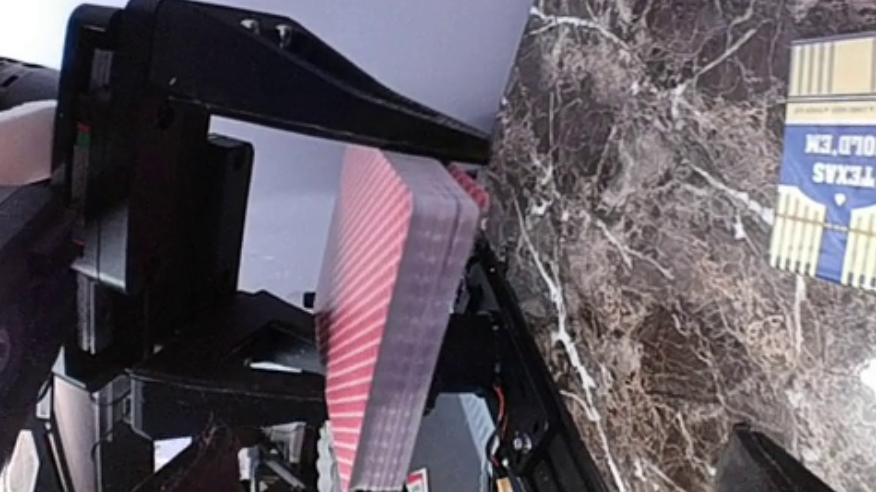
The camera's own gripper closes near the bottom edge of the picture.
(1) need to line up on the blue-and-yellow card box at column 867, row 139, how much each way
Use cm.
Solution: Right by 13.4 cm, then up by 1.0 cm
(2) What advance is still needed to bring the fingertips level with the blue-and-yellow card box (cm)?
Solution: ~11.3 cm
